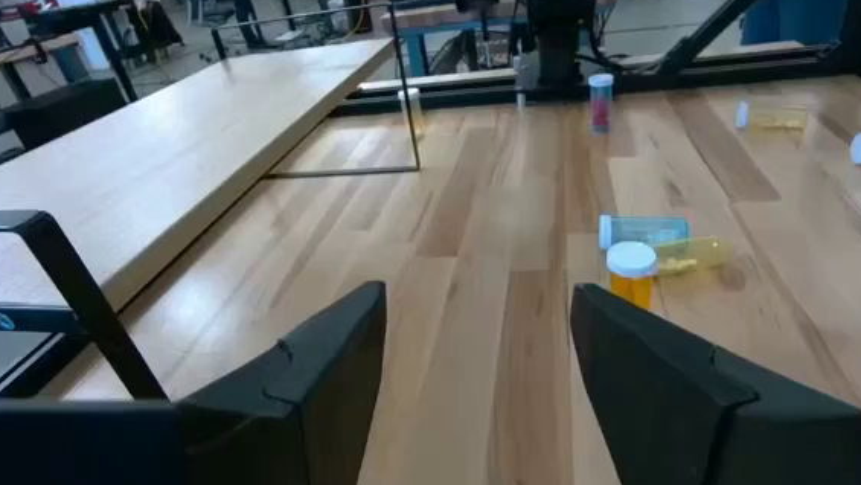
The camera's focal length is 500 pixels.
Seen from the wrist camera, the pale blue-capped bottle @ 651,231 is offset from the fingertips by 144 millimeters to the right.
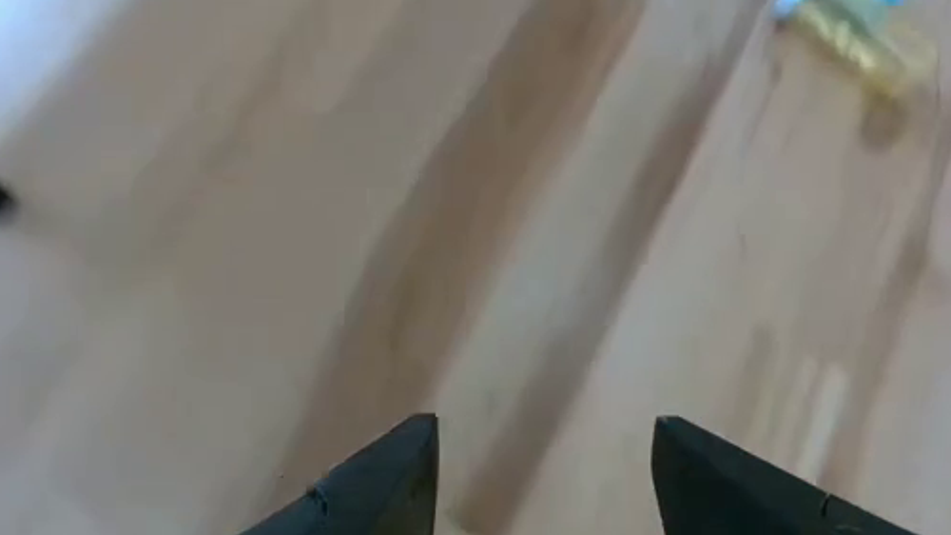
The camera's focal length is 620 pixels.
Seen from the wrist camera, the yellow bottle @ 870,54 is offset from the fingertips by 145 millimeters to the right.
